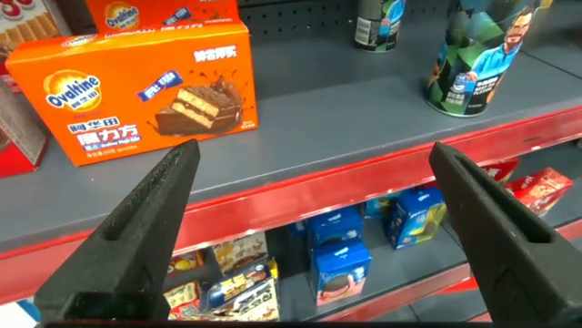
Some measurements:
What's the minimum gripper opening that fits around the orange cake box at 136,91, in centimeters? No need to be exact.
About 10 cm

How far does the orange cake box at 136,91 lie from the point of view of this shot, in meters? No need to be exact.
About 0.24 m

